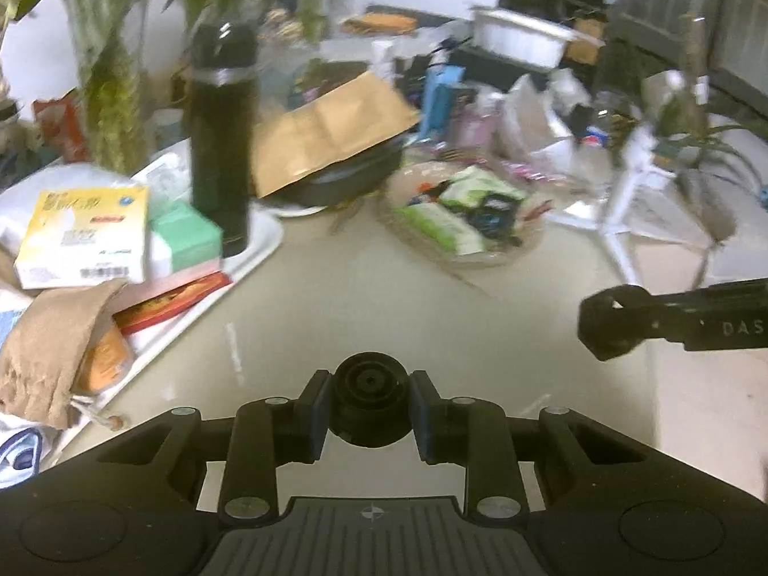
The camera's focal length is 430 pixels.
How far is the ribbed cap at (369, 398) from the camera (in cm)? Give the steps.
Actual span: about 3.2 cm
Opposite edges: (369, 352), (369, 447)
Span in pixels = 447 - 352 = 95 px
Distance = focal length * actual span / span in pixels = 430 * 3.2 / 95 = 14.5 cm
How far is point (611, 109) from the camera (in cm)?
107.3
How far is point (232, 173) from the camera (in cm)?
39.6
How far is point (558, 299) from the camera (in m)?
0.476
